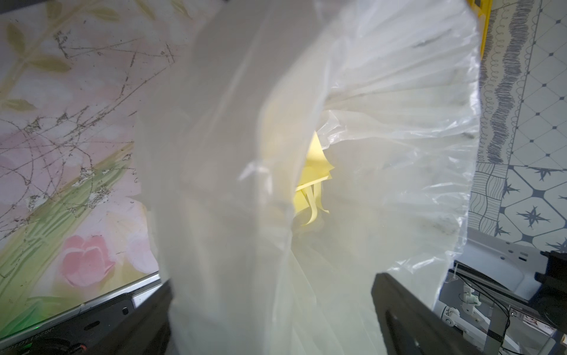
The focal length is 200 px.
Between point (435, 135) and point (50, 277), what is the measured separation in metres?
0.442

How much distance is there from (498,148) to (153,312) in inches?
29.57

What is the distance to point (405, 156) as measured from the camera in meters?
0.187

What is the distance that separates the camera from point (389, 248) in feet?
0.655

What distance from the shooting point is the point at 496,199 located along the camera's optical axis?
530 mm

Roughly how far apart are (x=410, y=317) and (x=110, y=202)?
33.2cm

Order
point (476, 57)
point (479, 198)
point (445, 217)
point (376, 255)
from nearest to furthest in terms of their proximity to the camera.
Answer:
1. point (476, 57)
2. point (445, 217)
3. point (376, 255)
4. point (479, 198)

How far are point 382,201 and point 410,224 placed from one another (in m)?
0.031

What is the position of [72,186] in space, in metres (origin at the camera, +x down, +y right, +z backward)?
(0.014, -0.252, -0.239)

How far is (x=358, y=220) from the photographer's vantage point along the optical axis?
23.0cm

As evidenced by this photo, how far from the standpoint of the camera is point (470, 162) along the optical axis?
15.8 cm

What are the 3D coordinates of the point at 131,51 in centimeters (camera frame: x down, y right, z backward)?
(-14.6, -19.1, -25.3)

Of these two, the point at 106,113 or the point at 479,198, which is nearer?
the point at 106,113

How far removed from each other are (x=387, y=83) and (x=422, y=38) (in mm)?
42

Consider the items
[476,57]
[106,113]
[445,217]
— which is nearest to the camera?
[476,57]

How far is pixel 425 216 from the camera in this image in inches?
7.31

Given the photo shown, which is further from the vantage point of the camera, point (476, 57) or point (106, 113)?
point (106, 113)

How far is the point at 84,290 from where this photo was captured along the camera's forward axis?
0.260m

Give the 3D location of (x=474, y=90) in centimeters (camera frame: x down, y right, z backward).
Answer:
(-5.0, 12.5, -12.8)

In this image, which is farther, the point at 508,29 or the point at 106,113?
the point at 508,29

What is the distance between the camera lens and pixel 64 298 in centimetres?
25.1

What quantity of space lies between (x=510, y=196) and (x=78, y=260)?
88.7 centimetres

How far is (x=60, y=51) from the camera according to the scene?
0.721 feet
